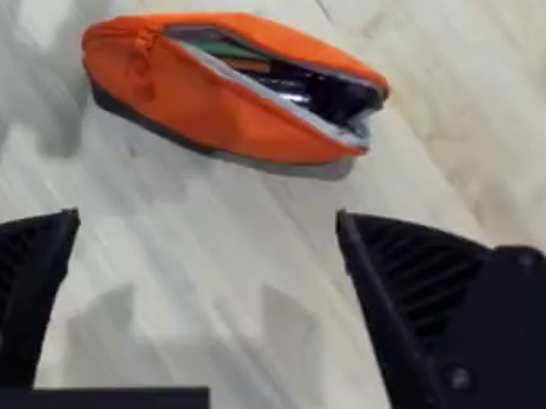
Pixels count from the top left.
Prompt: Along the viewing direction, how far away is the spot at pixel <313, 198>?
Response: 0.490 metres

Prompt: What's farther from the viewpoint: the spot at pixel <105, 279> or the spot at pixel <180, 19>?
Response: The spot at pixel <105, 279>

Prompt: Camera distance of the spot at pixel <242, 118>?
Response: 0.416 metres

